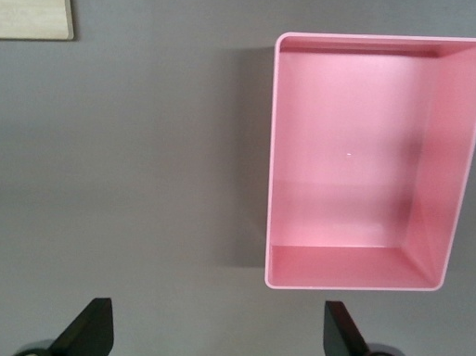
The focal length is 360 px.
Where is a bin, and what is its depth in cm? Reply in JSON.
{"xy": [454, 157], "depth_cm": 45.3}
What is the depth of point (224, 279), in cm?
58.8
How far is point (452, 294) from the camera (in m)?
0.597
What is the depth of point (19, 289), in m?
0.594
